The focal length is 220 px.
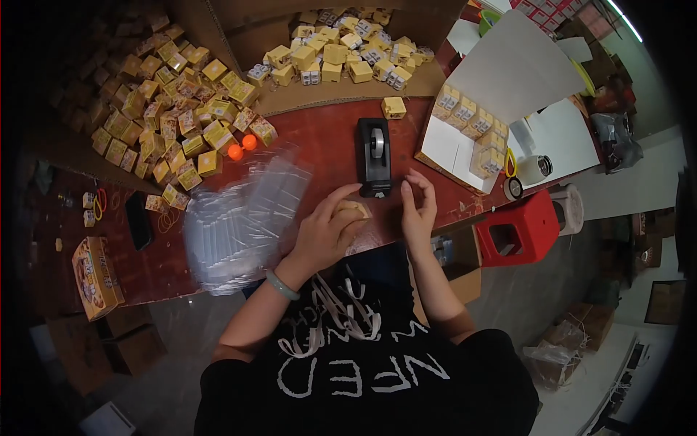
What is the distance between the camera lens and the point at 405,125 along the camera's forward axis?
1.585ft

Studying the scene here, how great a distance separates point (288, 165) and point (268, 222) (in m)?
0.12

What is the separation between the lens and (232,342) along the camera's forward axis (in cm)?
29.2

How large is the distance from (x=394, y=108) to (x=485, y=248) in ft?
3.02

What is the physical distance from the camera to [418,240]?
353 millimetres

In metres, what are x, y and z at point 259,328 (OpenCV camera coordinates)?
(-0.152, 0.174, 0.310)

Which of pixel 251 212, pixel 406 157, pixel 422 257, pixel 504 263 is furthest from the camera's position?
pixel 504 263

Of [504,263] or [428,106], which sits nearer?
[428,106]

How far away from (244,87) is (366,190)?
34.7 centimetres

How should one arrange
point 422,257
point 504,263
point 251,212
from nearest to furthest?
point 422,257 < point 251,212 < point 504,263

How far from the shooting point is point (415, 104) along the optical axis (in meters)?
0.49

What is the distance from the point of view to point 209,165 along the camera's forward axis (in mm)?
385

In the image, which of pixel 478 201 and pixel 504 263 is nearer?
pixel 478 201

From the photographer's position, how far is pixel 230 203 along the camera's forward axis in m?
0.40

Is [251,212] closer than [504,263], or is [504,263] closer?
[251,212]

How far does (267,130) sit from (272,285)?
297 mm

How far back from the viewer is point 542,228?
72.9cm

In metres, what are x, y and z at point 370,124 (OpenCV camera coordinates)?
(0.034, -0.187, 0.403)

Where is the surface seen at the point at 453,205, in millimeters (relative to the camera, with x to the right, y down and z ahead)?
(235, -37, 483)

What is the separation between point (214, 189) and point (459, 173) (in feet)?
1.81

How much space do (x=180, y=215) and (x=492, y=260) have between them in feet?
4.20

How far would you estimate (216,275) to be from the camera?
383 mm

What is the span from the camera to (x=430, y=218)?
353 mm
